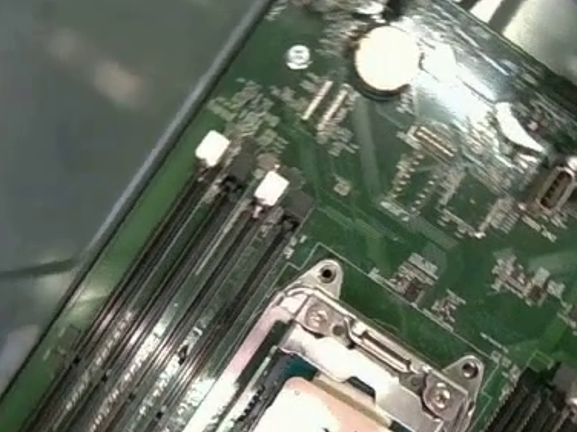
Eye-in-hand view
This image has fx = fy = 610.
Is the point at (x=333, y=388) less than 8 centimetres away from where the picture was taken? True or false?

false

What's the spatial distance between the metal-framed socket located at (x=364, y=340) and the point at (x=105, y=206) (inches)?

3.5 inches or so.

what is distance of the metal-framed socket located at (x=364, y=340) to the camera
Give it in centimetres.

Roughly 19.1 centimetres.

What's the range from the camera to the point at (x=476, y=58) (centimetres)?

I'd say 19.7 centimetres.

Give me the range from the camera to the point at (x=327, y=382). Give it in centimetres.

It's roughly 19.0 centimetres from the lens.

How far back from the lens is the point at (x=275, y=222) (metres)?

0.191 metres, roughly.

